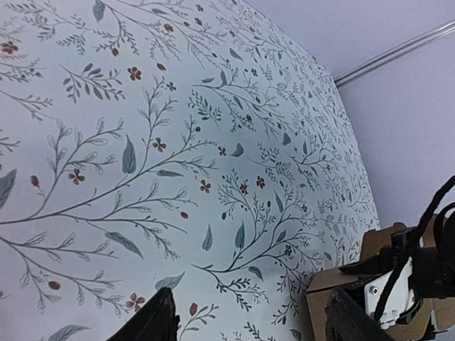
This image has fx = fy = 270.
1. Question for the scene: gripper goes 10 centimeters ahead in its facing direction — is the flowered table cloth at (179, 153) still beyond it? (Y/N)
Y
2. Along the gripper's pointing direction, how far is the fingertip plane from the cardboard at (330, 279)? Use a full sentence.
For the fingertips to be even with the cardboard at (330, 279), the arm must advance 15.2 centimeters.
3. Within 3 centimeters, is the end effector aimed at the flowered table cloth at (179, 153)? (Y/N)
N
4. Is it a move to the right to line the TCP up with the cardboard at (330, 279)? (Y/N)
Y
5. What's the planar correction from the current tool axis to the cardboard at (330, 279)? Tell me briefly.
Move 9.7 centimeters to the right and 16.7 centimeters down.
